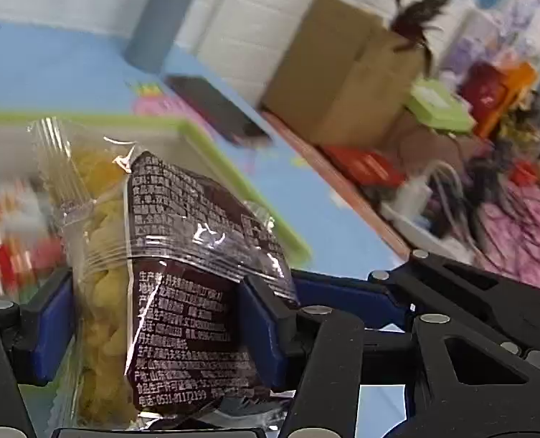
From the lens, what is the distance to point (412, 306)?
207 millimetres

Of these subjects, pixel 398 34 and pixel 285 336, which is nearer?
pixel 285 336

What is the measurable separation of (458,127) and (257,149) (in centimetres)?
78.6

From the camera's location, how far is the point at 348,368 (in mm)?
84

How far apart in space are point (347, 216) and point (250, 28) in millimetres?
439

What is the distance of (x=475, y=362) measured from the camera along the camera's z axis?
0.092m

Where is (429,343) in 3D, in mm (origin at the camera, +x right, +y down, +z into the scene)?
(30, 23, 94)

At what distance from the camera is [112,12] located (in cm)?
71.5

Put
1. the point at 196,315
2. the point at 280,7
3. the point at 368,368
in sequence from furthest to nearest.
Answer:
the point at 280,7
the point at 196,315
the point at 368,368

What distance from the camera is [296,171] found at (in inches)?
26.96

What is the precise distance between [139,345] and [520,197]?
1721 millimetres

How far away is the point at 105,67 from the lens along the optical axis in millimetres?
653

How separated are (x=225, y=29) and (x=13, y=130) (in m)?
0.626

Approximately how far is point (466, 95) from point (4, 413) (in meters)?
1.796

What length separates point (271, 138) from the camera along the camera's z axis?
0.711m

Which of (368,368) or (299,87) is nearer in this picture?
(368,368)

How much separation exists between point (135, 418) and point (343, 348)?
0.194 ft

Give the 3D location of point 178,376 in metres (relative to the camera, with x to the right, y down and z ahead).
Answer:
(-0.021, 0.039, 0.127)

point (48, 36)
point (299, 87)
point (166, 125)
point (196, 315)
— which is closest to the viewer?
point (196, 315)

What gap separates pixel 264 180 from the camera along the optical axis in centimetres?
62.6

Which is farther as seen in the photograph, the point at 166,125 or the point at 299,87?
the point at 299,87

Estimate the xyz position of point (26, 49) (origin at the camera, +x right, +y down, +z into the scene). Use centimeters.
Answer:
(-29.4, -20.6, 58.2)

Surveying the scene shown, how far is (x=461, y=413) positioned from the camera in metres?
0.071
